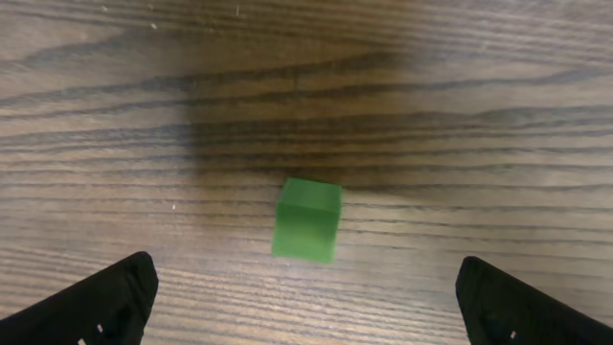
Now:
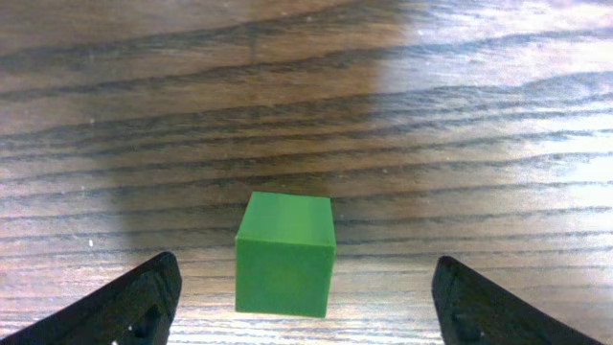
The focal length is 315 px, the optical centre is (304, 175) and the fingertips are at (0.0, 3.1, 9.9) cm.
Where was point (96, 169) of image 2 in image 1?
[186, 154]
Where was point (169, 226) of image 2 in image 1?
[228, 198]
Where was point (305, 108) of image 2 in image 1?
[327, 122]
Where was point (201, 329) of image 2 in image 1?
[241, 281]
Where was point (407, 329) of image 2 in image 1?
[398, 296]
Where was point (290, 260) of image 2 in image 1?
[310, 218]
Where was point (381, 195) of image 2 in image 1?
[378, 187]
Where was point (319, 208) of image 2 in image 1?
[331, 189]
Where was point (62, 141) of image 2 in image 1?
[168, 134]
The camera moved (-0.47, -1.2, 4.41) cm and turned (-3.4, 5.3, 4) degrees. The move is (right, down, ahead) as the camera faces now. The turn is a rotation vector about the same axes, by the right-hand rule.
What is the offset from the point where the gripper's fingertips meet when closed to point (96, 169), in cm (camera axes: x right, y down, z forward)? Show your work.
Same point in image 1: (186, 154)
Lens distortion: small
Corrected for the turn = (186, 154) rotated by (3.4, -5.3, -4) degrees = (149, 144)
Disparity in x = 149 - 96 = 53 px
Pixels from centre = 149 - 304 = -155 px
Depth = (focal length * move right - pixels from centre * move ahead) / disparity = (315 * (-0.47) - (-155) * 4.41) / 53 = (-148.05 - (-683.55)) / 53 = 535.5 / 53 = 10.1 cm
Right of the camera = (x - centre x) * depth / focal length = (96 - 304) * 10.1 / 315 = -6.7 cm
Down from the camera = (y - centre y) * depth / focal length = (169 - 175) * 10.1 / 315 = -0.2 cm
From the fingertips = (right, down, depth) - fingertips = (-6.7, -0.2, 10.1) - (0.0, 3.1, 9.9) = (-6.7, -3.3, 0.2) cm
Between the fingers? no
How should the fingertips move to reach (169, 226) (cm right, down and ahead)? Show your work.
Same point in image 1: (228, 198)
Lens distortion: small
Corrected for the turn = (228, 198) rotated by (3.4, -5.3, -4) degrees = (198, 186)
Disparity in y = 186 - 226 = -40 px
Pixels from centre = 186 - 175 = 11 px
Depth = (focal length * move down - pixels from centre * move ahead) / disparity = (315 * (-1.2) - 11 * 4.41) / (-40) = (-378 - 48.51) / (-40) = -426.51 / (-40) = 10.7 cm
Right of the camera = (x - centre x) * depth / focal length = (169 - 304) * 10.7 / 315 = -4.6 cm
Down from the camera = (y - centre y) * depth / focal length = (226 - 175) * 10.7 / 315 = 1.7 cm
From the fingertips = (right, down, depth) - fingertips = (-4.6, 1.7, 10.7) - (0.0, 3.1, 9.9) = (-4.6, -1.4, 0.8) cm
Between the fingers? maybe
